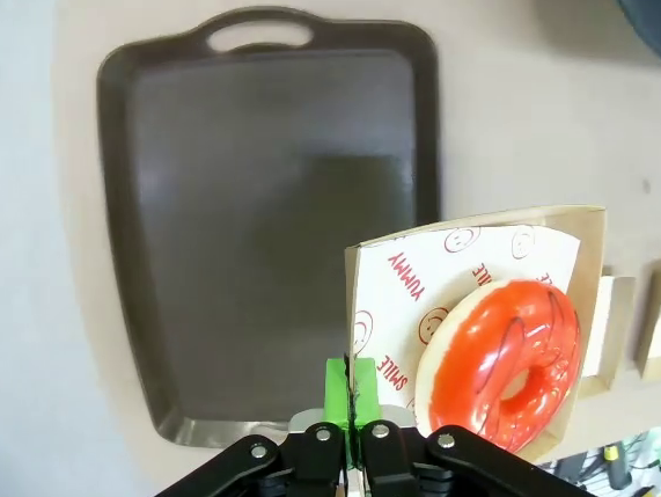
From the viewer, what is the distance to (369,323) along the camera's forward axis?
0.16 meters

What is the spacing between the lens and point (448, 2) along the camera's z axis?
317mm

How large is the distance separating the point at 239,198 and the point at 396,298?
0.23 m

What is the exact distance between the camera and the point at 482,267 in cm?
16.4

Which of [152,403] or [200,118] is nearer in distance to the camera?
[200,118]

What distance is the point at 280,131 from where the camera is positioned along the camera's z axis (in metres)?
0.34

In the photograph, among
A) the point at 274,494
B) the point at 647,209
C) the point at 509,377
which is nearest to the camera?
the point at 274,494

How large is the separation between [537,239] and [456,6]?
0.858ft

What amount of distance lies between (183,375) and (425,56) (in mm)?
376

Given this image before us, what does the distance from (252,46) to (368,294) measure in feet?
0.86

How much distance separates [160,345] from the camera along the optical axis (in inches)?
15.35

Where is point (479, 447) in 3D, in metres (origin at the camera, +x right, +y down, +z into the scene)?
(0.038, 0.051, 0.093)

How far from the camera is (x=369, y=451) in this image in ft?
0.32

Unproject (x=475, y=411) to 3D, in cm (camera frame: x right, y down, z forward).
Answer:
(5.8, 6.6, 15.4)

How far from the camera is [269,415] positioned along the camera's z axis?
411 mm

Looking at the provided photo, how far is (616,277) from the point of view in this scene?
15.02 inches

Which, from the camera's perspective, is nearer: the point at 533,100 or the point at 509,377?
the point at 509,377

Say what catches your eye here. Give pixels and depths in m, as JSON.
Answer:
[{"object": "red donut", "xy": [502, 366], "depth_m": 0.153}, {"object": "brown tray", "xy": [266, 203], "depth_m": 0.357}]
